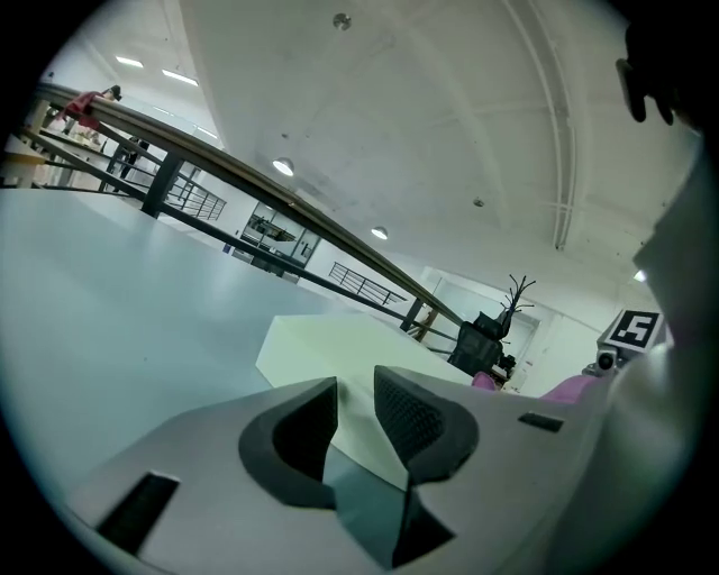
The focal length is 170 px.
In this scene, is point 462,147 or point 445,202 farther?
point 445,202

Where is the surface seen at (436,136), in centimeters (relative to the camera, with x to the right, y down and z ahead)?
(122.0, -242.3, 205.1)

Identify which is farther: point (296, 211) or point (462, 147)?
point (462, 147)

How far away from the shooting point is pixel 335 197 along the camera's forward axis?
495.2 cm

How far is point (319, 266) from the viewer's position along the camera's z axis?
23.352ft

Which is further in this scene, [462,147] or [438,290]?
[438,290]

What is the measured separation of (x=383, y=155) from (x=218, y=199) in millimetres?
5177

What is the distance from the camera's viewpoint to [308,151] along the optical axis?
3.393 metres

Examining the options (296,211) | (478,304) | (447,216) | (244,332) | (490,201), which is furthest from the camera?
(478,304)

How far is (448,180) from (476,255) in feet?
7.587

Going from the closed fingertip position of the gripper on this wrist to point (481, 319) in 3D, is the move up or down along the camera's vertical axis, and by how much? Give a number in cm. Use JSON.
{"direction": "down", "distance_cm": 25.2}

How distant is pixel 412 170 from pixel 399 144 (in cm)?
59.5

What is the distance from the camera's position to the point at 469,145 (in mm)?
1915

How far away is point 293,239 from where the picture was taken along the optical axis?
6.666 metres

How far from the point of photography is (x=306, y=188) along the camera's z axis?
5052 mm

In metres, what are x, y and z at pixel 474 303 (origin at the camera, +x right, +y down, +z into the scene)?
(3.598, 0.530, 4.748)

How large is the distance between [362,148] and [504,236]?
3.598 metres

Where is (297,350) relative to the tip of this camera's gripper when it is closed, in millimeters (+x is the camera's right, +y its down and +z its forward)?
(-61, 0, 21)

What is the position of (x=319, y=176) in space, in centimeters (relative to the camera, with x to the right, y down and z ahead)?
(-115.5, -313.1, 424.8)

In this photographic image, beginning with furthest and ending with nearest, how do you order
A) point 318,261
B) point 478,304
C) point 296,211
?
point 318,261 → point 478,304 → point 296,211

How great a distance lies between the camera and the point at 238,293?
0.254m

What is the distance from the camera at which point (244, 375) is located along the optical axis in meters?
0.121

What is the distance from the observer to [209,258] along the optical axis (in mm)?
299

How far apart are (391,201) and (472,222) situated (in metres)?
2.028

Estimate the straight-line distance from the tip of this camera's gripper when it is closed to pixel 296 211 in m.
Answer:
0.585

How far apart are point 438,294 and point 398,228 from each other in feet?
8.391

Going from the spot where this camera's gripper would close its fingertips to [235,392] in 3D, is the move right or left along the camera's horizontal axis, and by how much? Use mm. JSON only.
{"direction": "left", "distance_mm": 104}
